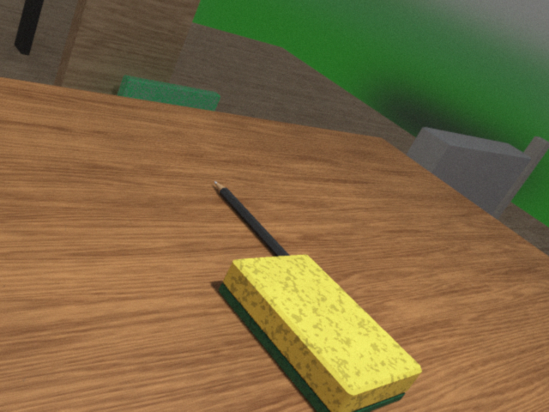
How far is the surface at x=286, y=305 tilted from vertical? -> About 90 degrees
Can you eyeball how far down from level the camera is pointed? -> About 23 degrees
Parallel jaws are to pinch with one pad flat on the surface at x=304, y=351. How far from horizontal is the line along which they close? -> About 1 degree
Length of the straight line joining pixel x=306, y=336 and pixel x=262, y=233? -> About 13.3cm
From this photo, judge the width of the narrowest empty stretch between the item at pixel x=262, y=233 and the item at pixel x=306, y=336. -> About 0.8cm
